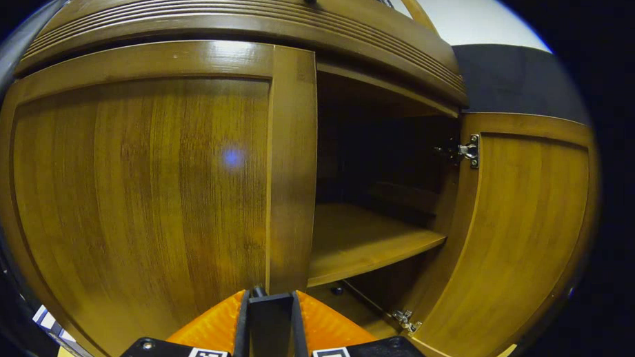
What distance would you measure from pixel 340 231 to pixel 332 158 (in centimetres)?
23.9

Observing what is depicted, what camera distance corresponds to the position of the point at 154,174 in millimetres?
99

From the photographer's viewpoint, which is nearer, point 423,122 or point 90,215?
point 90,215

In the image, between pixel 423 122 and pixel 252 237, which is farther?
pixel 423 122

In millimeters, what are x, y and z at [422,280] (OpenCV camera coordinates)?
(201, 198, 329)

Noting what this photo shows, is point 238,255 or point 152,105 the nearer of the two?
point 152,105

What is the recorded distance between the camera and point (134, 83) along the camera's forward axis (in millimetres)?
83

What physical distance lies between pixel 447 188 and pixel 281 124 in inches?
11.42

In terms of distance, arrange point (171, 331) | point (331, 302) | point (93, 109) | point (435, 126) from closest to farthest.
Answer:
point (93, 109), point (171, 331), point (435, 126), point (331, 302)

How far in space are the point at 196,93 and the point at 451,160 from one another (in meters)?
0.335

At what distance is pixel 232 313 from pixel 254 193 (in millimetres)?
85

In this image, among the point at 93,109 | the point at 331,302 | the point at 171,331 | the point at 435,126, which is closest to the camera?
the point at 93,109

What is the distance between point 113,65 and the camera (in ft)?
0.231

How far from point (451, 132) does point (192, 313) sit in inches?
15.56

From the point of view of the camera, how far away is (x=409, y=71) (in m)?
0.178

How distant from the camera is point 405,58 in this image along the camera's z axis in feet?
0.571

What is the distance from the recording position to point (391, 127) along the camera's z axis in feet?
1.299

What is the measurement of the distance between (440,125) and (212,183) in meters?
0.333

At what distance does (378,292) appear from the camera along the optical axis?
0.427m

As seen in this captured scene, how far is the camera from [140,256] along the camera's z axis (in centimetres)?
9.7

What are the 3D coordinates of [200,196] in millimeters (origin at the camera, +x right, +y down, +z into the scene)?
(-68, 11, 115)

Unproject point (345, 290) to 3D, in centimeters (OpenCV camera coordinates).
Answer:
(9.1, 33.7, 52.4)

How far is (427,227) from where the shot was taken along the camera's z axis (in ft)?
1.102
